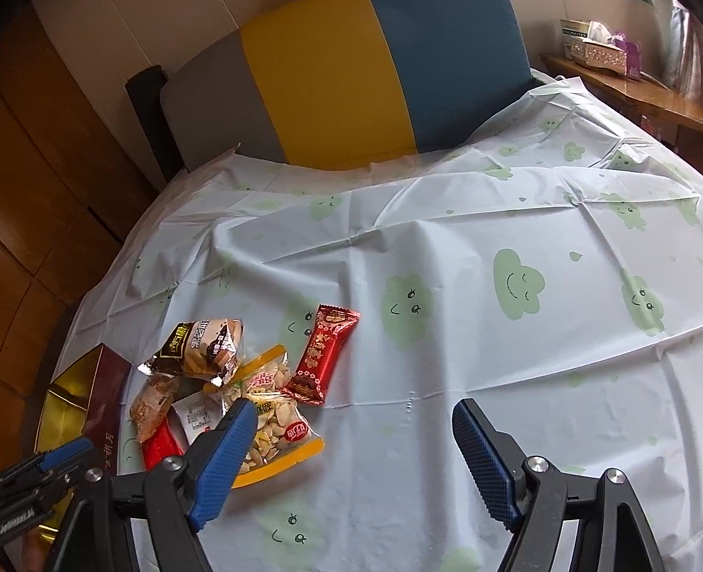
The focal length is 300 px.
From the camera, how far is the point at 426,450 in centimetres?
16.4

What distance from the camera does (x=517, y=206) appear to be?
0.266m

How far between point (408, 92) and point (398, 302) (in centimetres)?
68.5

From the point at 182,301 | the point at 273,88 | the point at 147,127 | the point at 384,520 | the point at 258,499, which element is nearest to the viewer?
the point at 384,520

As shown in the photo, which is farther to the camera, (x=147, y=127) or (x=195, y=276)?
(x=147, y=127)

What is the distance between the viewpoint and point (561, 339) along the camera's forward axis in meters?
0.177

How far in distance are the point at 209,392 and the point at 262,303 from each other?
104mm

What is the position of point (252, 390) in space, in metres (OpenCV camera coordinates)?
(-0.076, 0.077, 0.209)

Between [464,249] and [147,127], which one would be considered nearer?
[464,249]

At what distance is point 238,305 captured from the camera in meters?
0.298

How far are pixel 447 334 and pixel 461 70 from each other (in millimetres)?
744

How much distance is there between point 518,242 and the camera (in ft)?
0.790

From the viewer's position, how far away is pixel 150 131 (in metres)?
0.857

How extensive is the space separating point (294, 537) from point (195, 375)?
6.02 inches

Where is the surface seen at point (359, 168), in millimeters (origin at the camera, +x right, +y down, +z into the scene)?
(20, -319, 774)

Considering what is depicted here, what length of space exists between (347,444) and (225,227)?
348 millimetres

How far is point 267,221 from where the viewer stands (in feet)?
1.264

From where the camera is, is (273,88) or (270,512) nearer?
(270,512)

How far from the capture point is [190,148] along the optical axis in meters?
0.838

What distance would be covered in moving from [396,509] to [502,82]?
890 millimetres

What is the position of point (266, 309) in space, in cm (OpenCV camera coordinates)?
(-8.1, 2.2, 28.1)

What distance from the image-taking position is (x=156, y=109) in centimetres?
80.4

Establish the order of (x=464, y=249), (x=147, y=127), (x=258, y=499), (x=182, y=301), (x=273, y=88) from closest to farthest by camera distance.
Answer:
(x=258, y=499)
(x=464, y=249)
(x=182, y=301)
(x=273, y=88)
(x=147, y=127)
